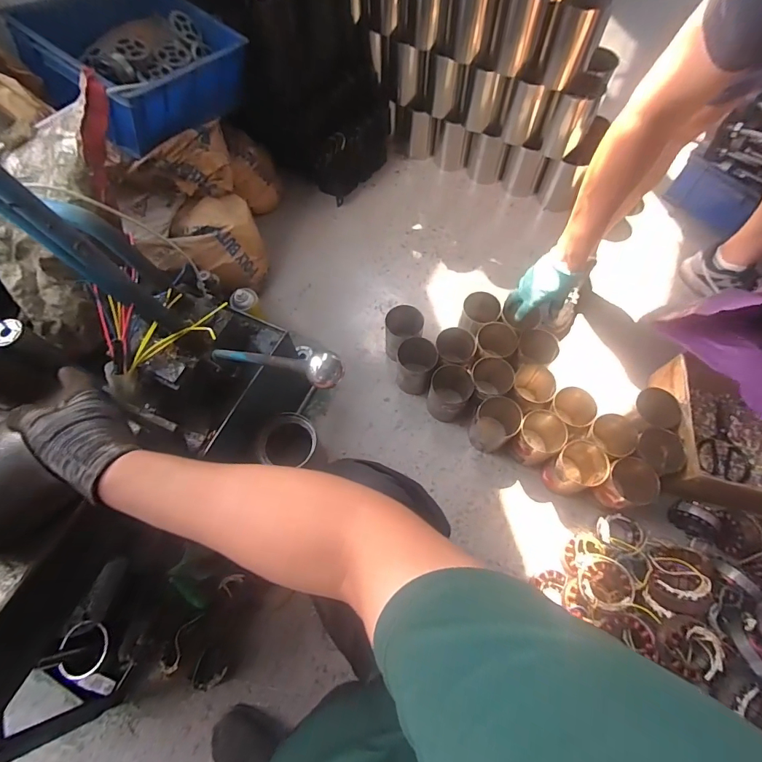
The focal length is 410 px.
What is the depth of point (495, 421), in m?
0.87
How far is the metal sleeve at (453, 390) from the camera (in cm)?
94.7
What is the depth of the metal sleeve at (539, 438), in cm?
90.6
